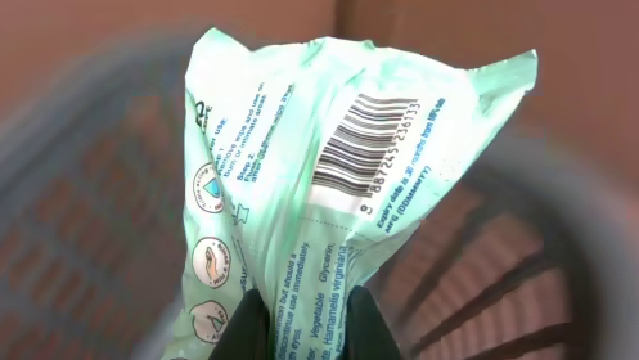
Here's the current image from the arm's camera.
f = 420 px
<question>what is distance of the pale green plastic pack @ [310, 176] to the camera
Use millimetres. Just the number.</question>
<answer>88</answer>
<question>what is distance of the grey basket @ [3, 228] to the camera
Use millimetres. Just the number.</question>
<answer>215</answer>
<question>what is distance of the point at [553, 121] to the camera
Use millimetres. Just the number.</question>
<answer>515</answer>
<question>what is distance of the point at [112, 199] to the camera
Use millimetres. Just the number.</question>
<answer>282</answer>
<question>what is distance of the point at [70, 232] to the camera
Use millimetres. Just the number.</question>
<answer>258</answer>
